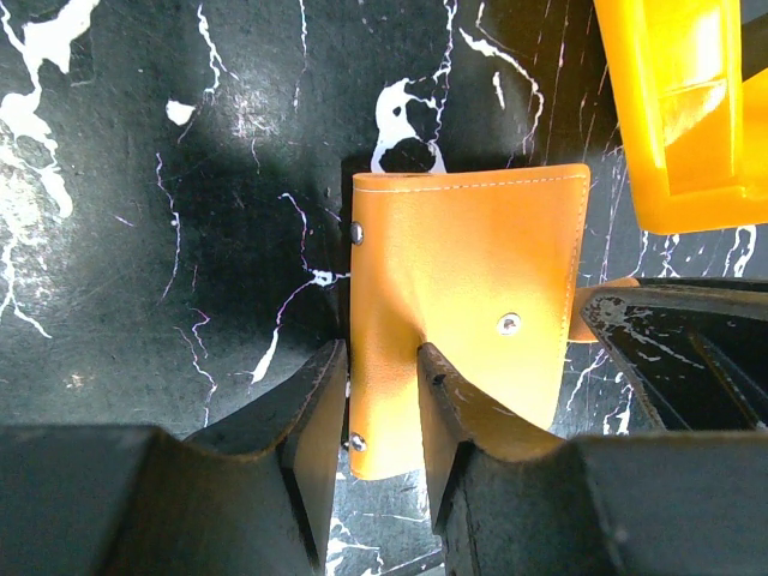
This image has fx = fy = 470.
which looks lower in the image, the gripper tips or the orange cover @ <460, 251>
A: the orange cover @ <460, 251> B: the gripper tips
B
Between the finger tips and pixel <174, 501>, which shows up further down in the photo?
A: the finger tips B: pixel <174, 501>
B
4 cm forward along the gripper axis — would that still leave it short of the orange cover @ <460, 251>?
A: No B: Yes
A
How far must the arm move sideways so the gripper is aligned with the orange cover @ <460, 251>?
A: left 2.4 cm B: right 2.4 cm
B
